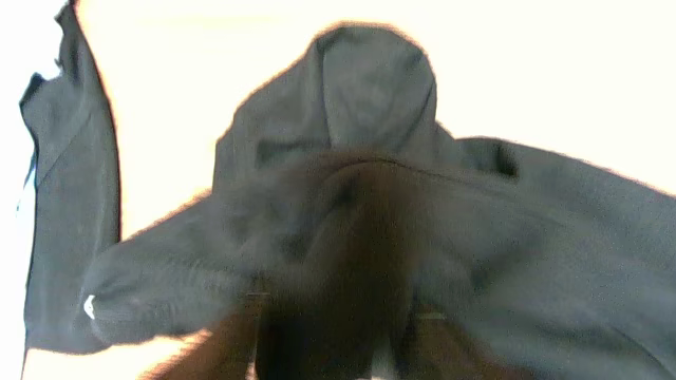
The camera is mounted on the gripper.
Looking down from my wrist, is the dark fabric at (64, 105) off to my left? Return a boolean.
True
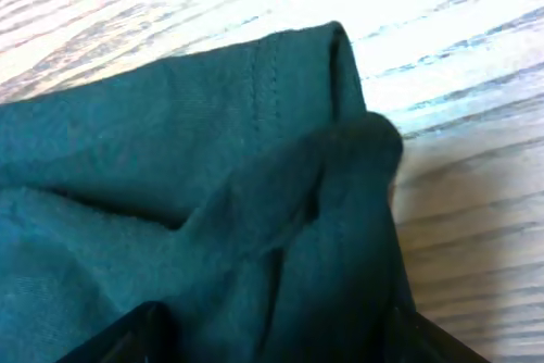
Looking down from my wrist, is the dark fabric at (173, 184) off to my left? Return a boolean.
True
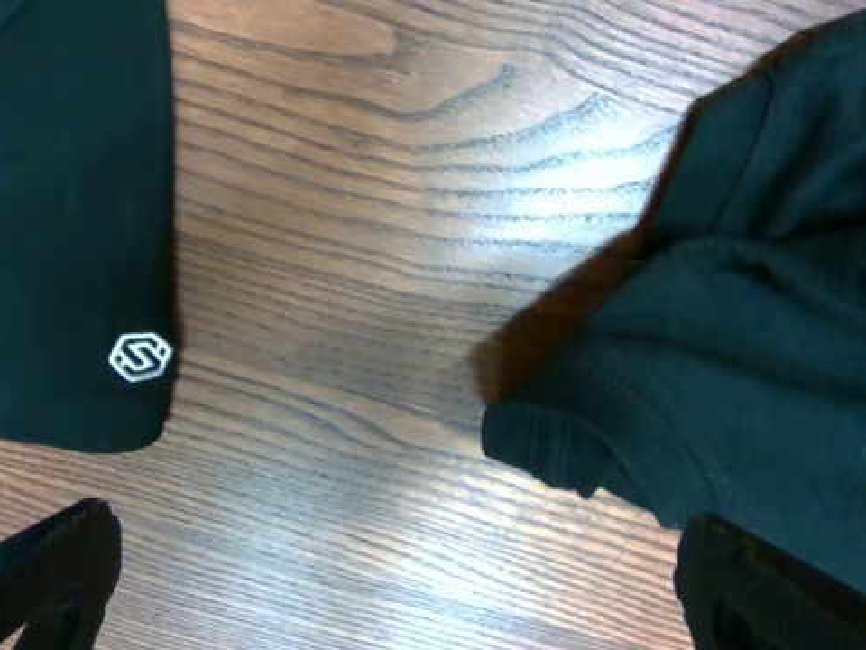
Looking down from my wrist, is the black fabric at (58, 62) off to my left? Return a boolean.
True
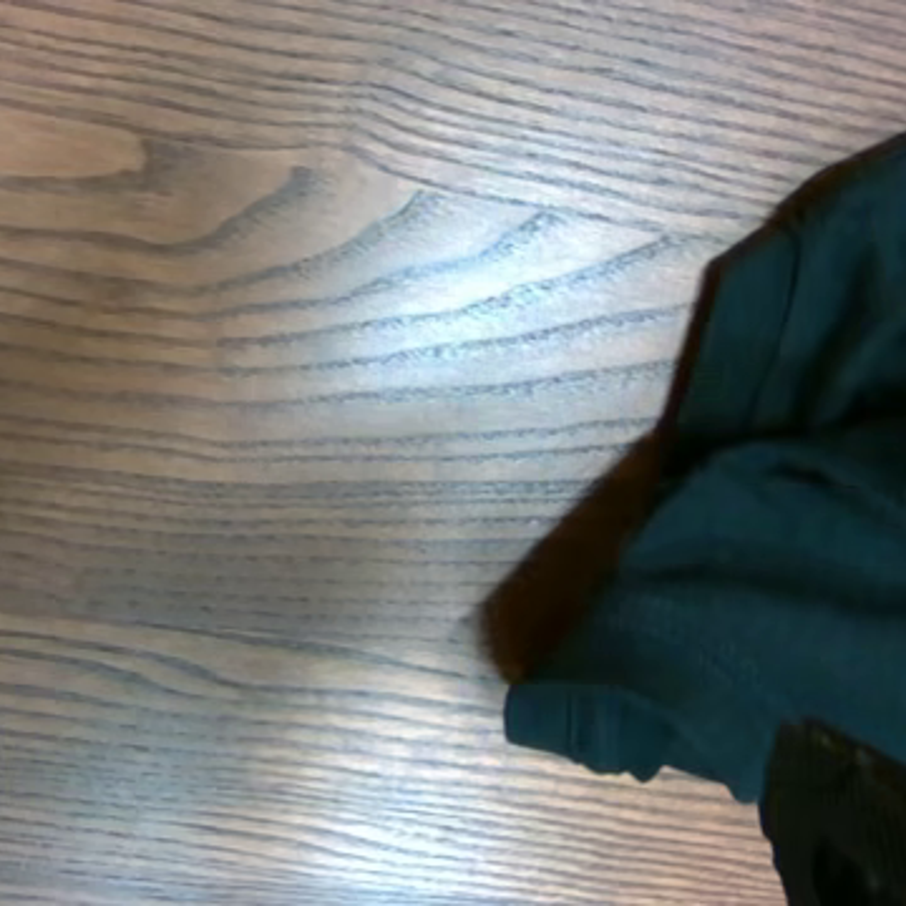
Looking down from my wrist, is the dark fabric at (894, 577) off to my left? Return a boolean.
False
